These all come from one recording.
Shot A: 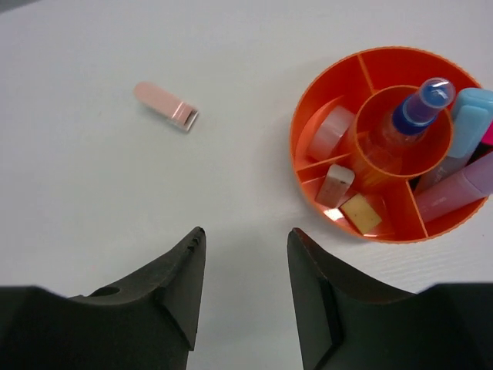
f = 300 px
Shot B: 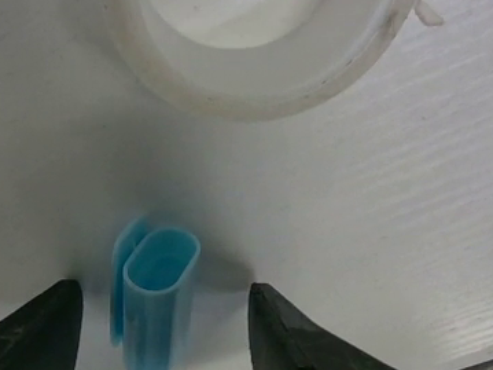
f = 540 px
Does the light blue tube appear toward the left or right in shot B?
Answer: Left
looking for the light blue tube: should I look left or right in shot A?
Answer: Right
